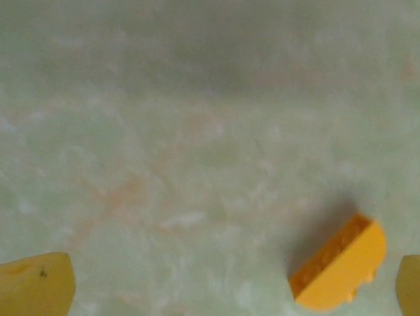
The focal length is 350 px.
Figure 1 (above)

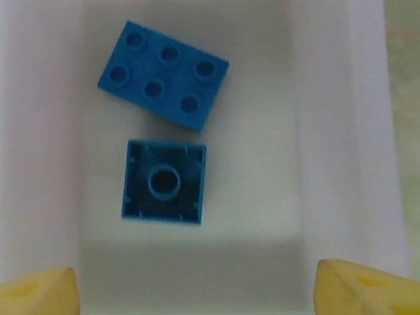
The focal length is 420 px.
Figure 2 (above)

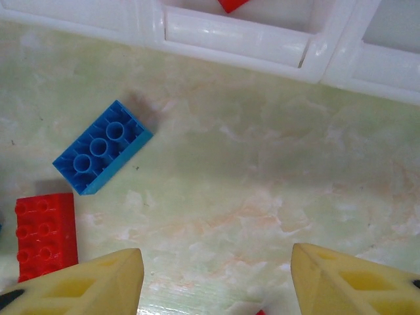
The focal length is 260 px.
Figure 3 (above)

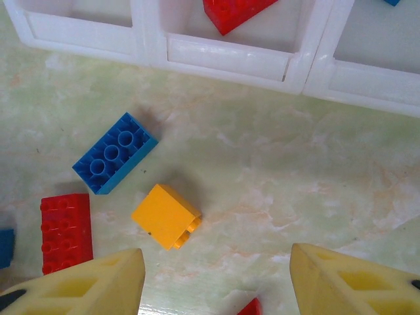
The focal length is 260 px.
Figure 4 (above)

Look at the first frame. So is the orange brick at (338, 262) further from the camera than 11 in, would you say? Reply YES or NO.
NO
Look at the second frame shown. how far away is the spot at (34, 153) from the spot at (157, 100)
~2.2 in
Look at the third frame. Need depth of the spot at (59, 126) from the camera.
The spot at (59, 126) sits about 8.1 in away.
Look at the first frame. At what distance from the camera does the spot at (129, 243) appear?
Somewhere near 9.2 in.
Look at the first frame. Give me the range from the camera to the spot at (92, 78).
Roughly 9.3 in from the viewpoint.
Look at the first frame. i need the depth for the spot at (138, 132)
Looks like 9.2 in.
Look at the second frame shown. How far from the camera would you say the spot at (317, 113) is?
Looks like 6.3 in.
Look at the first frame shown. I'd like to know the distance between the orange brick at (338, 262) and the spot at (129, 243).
approx 5.2 in
